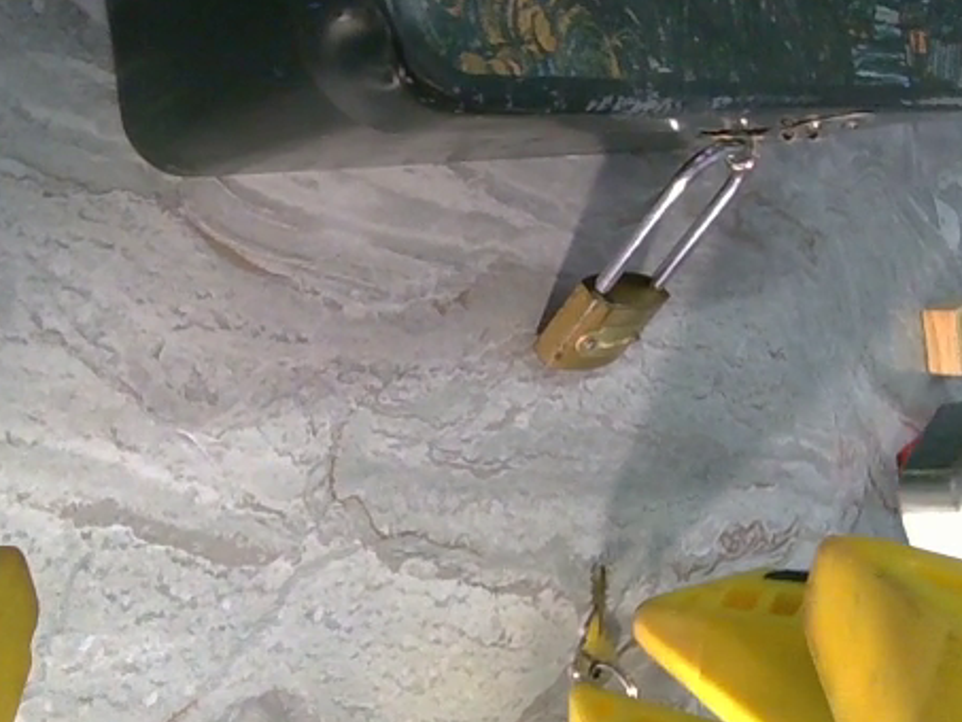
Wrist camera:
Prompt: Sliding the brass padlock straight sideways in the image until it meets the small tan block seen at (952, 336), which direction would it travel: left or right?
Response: right

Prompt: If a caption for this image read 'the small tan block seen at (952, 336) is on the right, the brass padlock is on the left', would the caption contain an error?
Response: no

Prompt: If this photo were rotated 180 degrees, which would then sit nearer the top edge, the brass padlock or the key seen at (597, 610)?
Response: the key

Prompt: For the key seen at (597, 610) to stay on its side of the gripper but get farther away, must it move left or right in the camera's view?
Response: right

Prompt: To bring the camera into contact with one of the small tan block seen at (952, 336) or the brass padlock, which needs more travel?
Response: the small tan block

